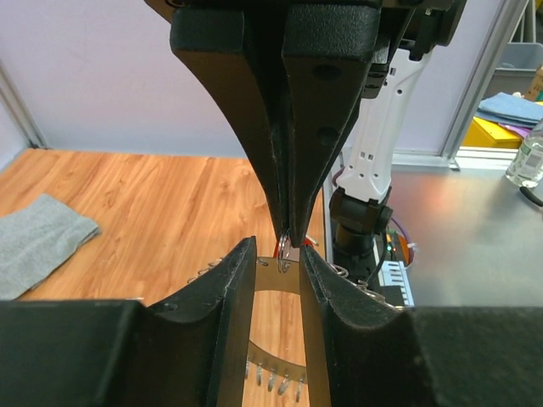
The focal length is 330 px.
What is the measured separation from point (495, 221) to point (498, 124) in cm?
66.5

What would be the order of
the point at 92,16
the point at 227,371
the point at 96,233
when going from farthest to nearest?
the point at 92,16 > the point at 96,233 > the point at 227,371

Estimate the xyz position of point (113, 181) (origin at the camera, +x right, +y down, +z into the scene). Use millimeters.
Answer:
(-352, -55, 709)

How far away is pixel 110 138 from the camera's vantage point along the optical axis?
82.9 centimetres

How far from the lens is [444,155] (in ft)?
2.56

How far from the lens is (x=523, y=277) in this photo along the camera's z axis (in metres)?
0.54

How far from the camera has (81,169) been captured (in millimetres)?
738

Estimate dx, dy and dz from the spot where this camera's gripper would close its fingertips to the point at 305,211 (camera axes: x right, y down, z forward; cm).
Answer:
(1.4, -1.6, 0.2)

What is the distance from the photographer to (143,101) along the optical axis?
0.75m

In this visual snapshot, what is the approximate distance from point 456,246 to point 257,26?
2.008 ft

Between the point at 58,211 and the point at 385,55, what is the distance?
26.30 inches

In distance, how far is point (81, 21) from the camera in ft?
2.12

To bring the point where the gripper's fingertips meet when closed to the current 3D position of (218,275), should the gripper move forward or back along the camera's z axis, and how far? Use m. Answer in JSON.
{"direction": "back", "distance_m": 0.051}

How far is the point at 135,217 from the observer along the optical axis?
631 millimetres

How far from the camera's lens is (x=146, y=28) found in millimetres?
646

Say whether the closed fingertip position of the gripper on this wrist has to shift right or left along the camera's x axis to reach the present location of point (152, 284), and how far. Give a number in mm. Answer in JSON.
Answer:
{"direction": "left", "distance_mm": 197}

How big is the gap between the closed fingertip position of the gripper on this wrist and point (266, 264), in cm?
2.5

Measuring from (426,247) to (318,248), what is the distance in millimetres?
193

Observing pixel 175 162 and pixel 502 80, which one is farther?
pixel 502 80

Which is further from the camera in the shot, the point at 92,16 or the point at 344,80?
the point at 92,16

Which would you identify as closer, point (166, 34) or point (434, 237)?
point (434, 237)

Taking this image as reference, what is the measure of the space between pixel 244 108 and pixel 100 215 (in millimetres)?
622

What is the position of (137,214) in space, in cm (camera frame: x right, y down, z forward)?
(-27.0, 1.6, 63.7)

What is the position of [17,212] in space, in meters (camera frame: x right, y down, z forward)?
(-0.490, 0.011, 0.618)

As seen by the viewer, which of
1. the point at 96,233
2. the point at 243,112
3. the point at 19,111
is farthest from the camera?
the point at 19,111

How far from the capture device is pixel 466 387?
0.097ft

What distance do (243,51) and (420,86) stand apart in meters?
0.71
